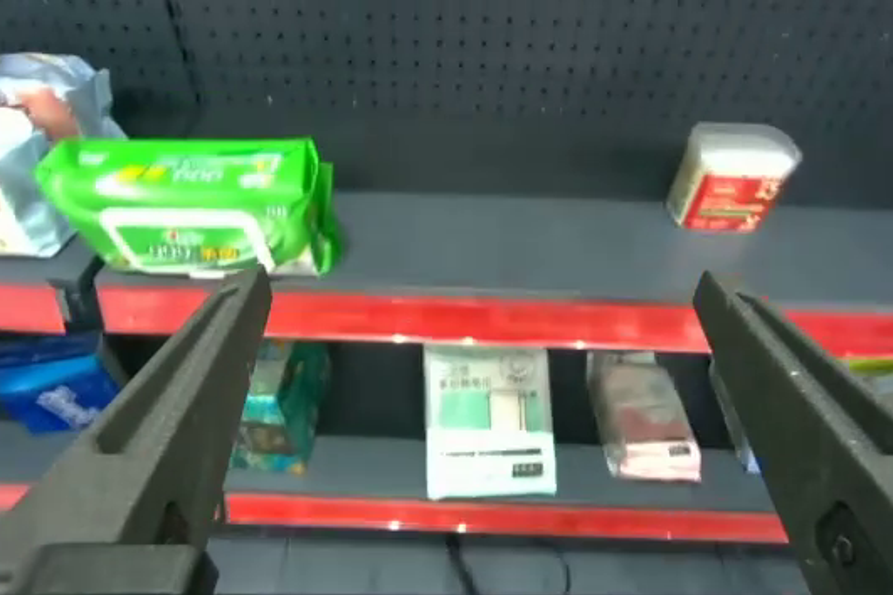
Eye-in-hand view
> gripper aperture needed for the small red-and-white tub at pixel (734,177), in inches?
Around 3.4in.
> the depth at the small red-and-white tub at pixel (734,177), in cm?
Around 47.4cm.
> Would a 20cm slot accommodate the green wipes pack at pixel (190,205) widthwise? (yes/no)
Yes.
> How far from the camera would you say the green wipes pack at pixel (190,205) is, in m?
Around 0.397m.
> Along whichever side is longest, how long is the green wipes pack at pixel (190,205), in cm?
Around 20.3cm.
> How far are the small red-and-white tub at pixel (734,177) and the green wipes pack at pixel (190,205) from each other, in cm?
Around 44.0cm.
